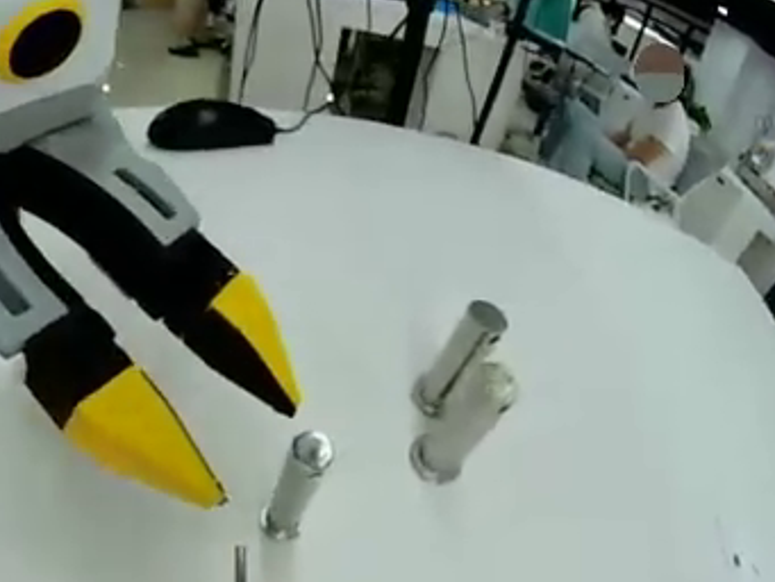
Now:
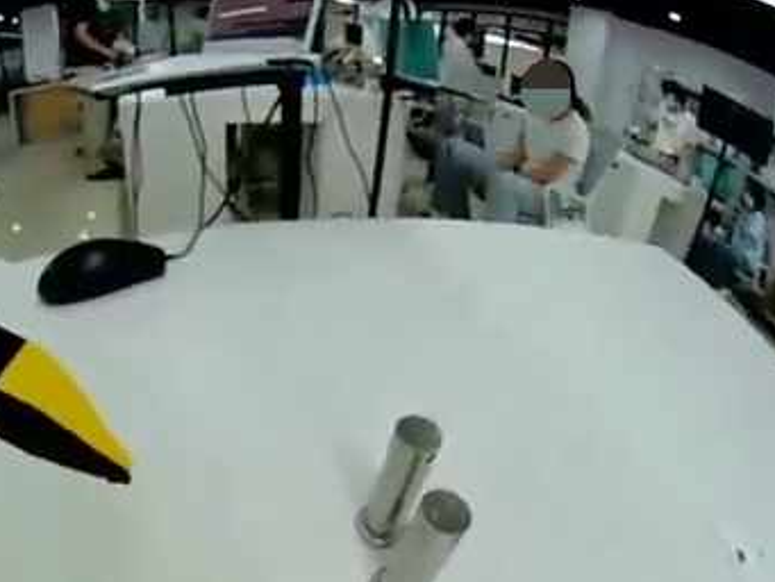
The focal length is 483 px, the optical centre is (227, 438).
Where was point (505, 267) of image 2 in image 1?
[591, 226]
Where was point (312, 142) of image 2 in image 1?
[432, 64]
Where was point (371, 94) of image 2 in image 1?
[495, 36]
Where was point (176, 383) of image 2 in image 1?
[271, 236]
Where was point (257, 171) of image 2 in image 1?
[368, 79]
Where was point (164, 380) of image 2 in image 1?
[261, 232]
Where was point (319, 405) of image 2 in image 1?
[398, 286]
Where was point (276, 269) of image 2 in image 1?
[378, 164]
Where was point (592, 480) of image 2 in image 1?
[623, 431]
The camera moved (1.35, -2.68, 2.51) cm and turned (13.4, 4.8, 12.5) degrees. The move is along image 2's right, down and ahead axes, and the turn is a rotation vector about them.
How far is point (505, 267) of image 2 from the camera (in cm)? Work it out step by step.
Match in image 1: (591, 226)
Lens distortion: too large to triangulate
Depth by eye ≈ 42.2 cm
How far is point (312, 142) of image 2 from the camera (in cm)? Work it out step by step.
Match in image 1: (432, 64)
Lens distortion: too large to triangulate
Depth by eye ≈ 170.6 cm
